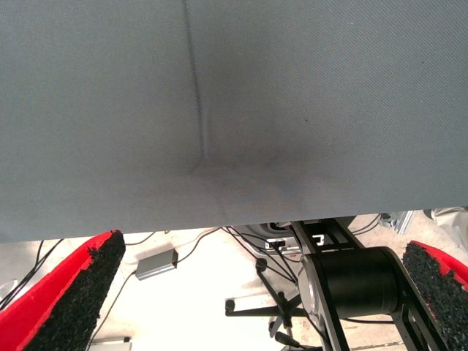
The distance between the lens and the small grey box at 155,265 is 1.398 m.
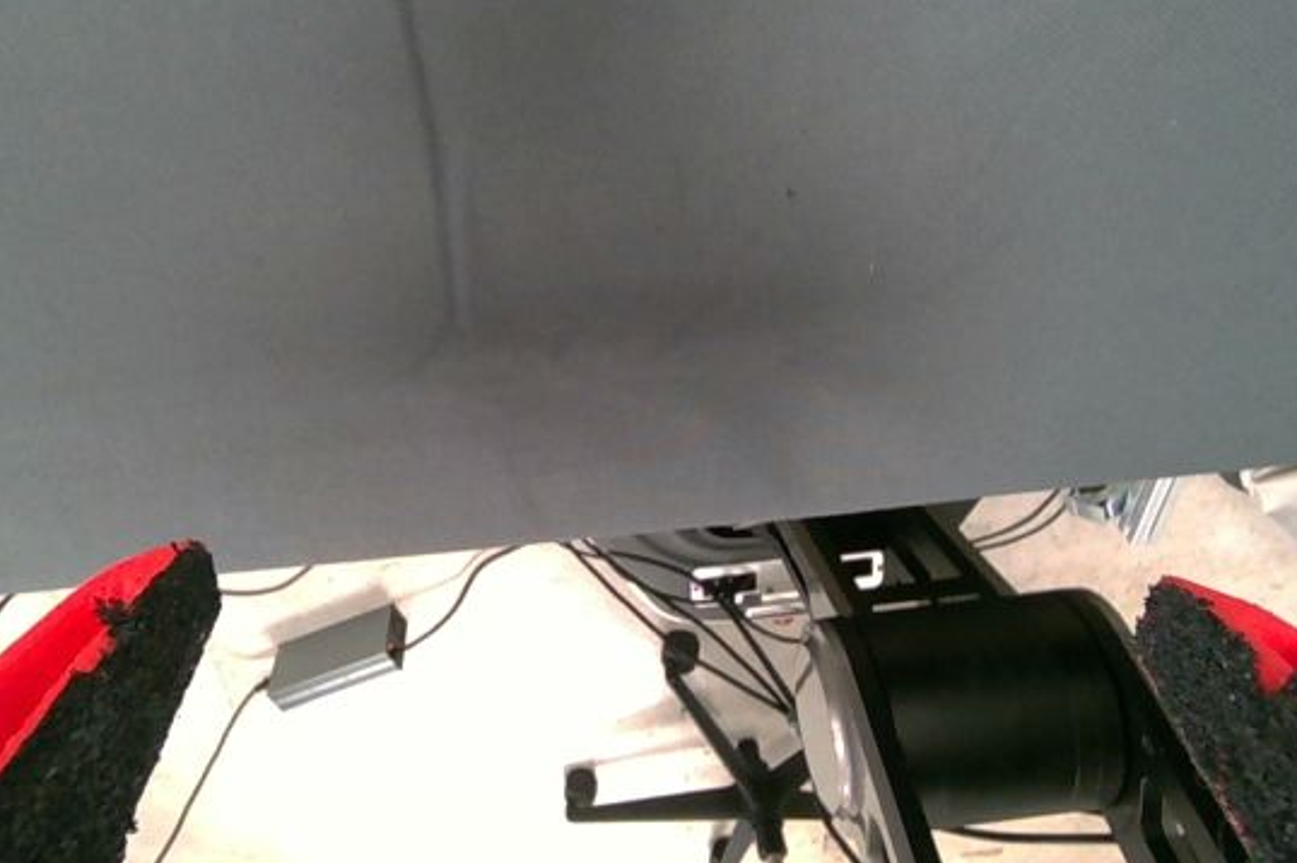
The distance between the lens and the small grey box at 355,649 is 1.397 m.
